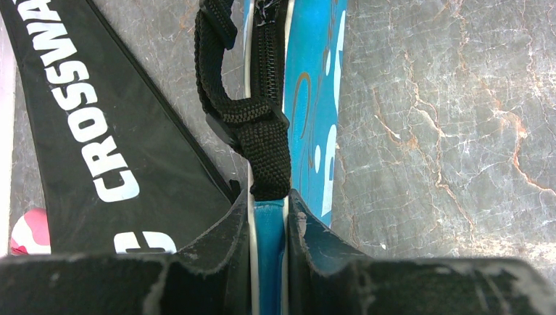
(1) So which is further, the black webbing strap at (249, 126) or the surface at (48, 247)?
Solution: The surface at (48, 247)
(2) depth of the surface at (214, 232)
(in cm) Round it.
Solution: 9 cm
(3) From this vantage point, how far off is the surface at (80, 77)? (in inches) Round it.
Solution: 16 in
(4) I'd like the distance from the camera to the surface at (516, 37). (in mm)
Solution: 284 mm
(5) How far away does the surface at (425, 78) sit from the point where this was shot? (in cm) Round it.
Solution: 31 cm
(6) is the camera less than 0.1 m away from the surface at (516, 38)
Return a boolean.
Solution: False
